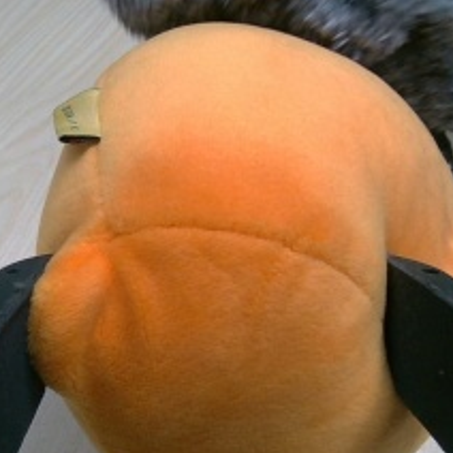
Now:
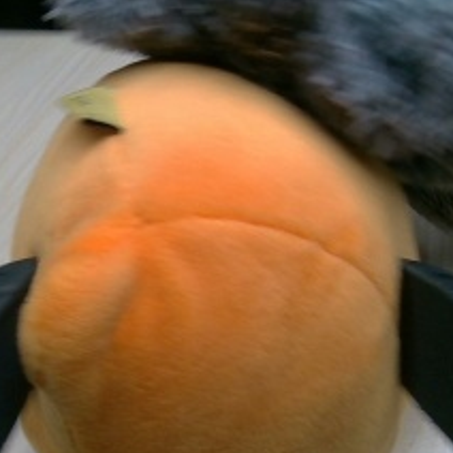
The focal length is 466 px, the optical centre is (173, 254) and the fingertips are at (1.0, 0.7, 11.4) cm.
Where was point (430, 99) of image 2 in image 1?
[380, 17]
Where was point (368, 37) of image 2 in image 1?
out of view
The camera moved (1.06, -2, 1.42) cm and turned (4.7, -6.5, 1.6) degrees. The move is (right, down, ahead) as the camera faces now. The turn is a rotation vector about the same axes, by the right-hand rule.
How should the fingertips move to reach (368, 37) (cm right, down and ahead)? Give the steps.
In image 1: out of view, so can't triangulate
Depth: about 8.8 cm
Right of the camera = (x - centre x) * depth / focal length = (368 - 173) * 8.8 / 466 = 3.7 cm
Down from the camera = (y - centre y) * depth / focal length = (37 - 254) * 8.8 / 466 = -4.1 cm
Offset = (right, down, depth) - fingertips = (3.7, -4.1, 8.8) - (1.0, 0.7, 11.4) = (2.7, -4.8, -2.6) cm
Would the fingertips close on that exact spot? no
